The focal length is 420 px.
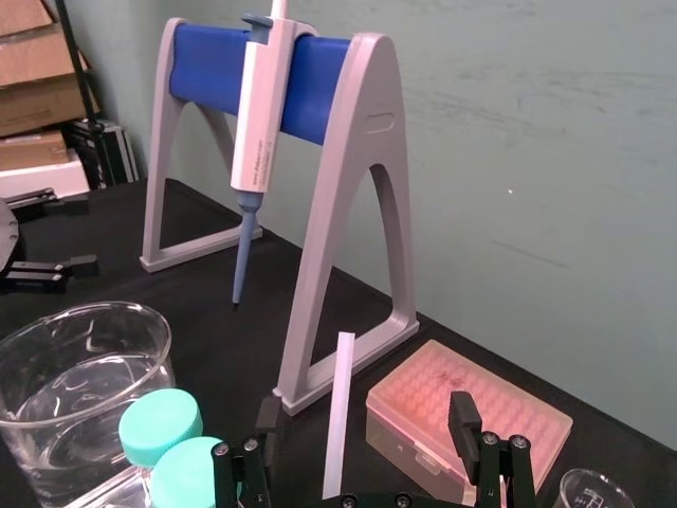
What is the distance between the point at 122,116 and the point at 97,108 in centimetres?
21.0

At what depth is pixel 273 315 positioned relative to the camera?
447mm

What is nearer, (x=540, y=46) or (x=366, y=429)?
(x=366, y=429)

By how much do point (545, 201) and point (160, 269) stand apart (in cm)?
52.7

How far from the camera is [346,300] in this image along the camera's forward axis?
18.84 inches

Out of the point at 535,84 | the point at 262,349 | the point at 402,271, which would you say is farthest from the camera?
the point at 535,84

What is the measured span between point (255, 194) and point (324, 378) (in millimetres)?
163

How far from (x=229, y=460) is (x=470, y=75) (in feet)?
1.987

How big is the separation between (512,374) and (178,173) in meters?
1.302

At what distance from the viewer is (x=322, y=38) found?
0.283 meters

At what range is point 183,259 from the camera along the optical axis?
1.740ft

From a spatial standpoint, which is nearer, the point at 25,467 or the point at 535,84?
the point at 25,467

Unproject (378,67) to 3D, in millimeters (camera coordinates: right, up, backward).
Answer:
(22, 118, -253)

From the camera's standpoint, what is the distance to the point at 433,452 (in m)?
0.264

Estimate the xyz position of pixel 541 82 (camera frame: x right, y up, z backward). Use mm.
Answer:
(257, 232, -536)

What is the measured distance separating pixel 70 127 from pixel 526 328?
1697 mm

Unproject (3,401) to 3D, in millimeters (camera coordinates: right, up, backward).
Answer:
(-177, -74, -216)

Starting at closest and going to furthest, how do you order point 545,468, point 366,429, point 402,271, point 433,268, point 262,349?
point 545,468
point 366,429
point 402,271
point 262,349
point 433,268

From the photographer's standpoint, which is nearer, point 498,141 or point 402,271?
point 402,271

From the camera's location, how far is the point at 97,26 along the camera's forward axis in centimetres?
142.1

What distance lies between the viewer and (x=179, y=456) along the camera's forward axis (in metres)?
0.169

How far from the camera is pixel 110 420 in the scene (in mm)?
202

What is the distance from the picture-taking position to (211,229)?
2.039ft
